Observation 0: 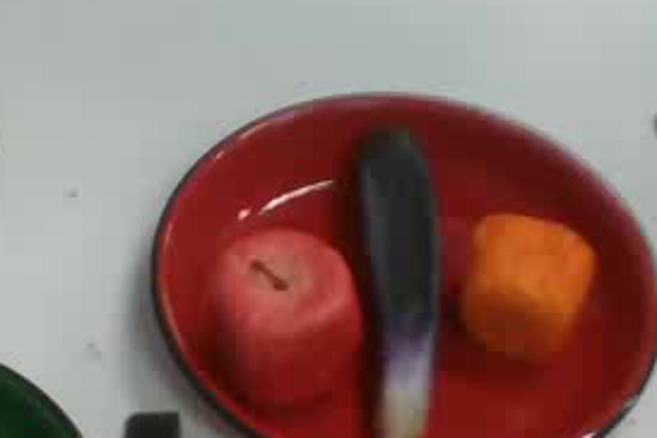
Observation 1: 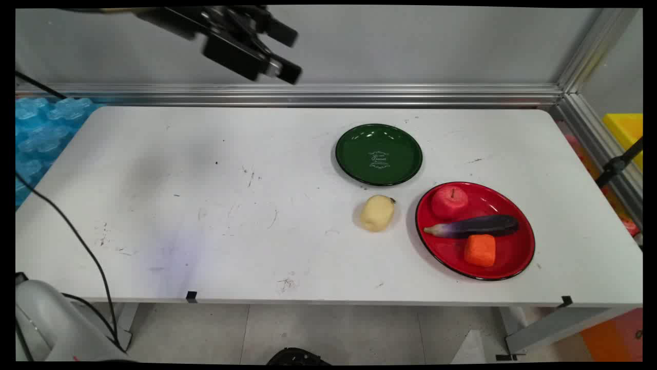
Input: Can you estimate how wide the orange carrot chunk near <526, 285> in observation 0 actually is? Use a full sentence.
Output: To fit around the orange carrot chunk near <526, 285> in observation 0, the fingers should spread 0.057 m.
